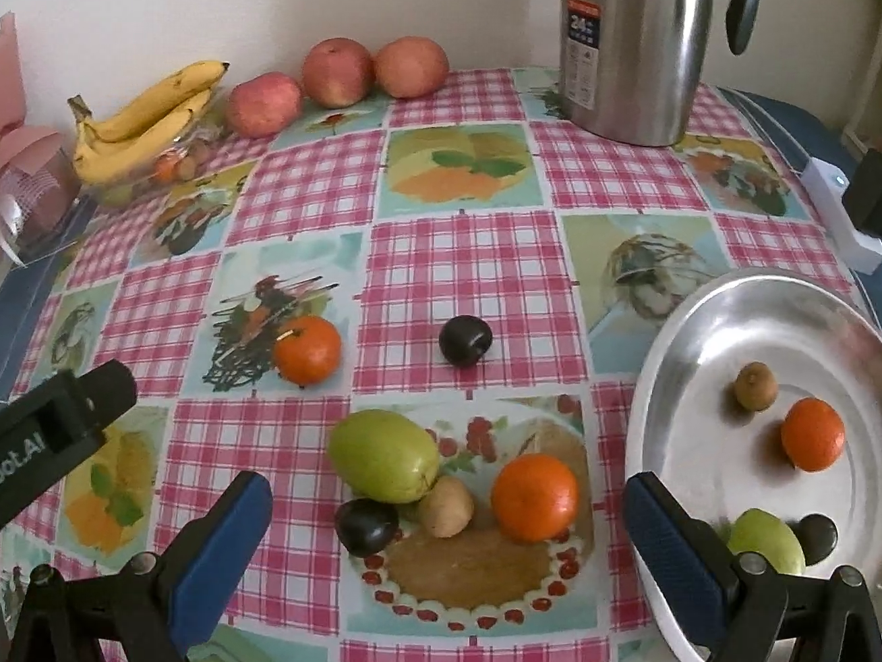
which way does the steel bowl at pixel (717, 454) need to move to get to the orange at pixel (533, 494)? left or right?
a. right
b. left
b
Across the image, toward the orange at pixel (533, 494), which way does the tangerine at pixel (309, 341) need to go? Left or right?
a. left
b. right
b
Please say whether the green fruit at pixel (379, 451) is narrow enough for gripper fingers that open to 10 centimeters.
a. Yes
b. No
a
